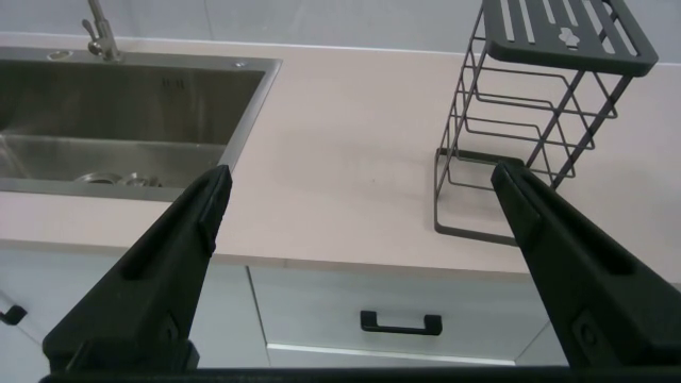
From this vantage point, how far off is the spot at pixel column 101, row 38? 61.5 cm
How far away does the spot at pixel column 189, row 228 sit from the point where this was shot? 9.4 cm
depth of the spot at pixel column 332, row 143 46.8 cm
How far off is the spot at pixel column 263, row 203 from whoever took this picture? 38.1 cm
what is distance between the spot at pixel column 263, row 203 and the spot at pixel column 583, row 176 40.0 cm
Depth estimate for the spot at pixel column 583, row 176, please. 44.6 cm
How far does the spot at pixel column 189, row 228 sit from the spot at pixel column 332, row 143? 38.4 cm
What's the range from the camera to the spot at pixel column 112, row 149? 68.9 cm
